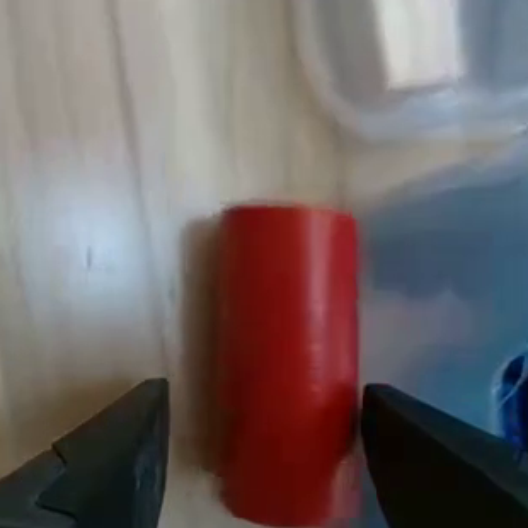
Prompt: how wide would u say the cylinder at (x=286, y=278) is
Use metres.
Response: Approximately 0.028 metres.

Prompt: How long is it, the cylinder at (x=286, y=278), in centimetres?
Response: Roughly 6.1 centimetres at its longest.

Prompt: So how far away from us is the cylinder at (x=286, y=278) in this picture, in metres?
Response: The depth is 0.104 metres.

